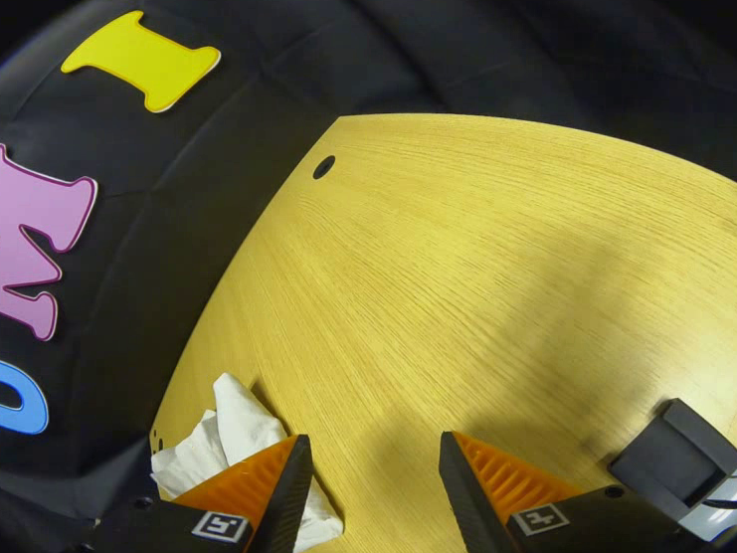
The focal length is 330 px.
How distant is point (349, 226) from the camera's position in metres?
0.376

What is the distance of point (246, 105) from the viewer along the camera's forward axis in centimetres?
47.1

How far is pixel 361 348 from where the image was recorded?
269 millimetres

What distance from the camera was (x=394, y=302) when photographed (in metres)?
0.269

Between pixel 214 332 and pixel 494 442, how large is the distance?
0.539 meters

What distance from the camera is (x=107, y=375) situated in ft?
1.686

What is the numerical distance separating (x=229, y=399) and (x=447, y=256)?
28.7 centimetres

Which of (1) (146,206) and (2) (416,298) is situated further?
(1) (146,206)

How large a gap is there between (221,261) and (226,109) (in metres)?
0.345

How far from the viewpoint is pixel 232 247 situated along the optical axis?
2.011 ft

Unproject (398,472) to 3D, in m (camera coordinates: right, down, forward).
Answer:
(0.022, 0.158, 0.186)

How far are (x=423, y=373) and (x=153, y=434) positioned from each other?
0.913 metres

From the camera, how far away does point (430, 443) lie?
18.4 centimetres

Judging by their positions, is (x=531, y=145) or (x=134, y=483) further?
(x=134, y=483)

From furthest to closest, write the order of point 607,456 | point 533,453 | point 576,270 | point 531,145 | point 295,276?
point 295,276 > point 531,145 > point 576,270 > point 533,453 > point 607,456

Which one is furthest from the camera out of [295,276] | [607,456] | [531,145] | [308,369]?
[295,276]

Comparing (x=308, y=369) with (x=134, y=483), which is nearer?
(x=308, y=369)

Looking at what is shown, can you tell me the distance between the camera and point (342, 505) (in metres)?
0.198

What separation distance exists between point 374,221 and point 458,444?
276 millimetres

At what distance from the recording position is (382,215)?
341mm

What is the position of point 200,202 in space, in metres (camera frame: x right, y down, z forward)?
(-0.310, -0.163, 0.520)

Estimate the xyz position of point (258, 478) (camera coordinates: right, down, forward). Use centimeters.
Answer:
(-4.1, 8.3, 8.9)

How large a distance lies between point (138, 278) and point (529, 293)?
63.0 cm
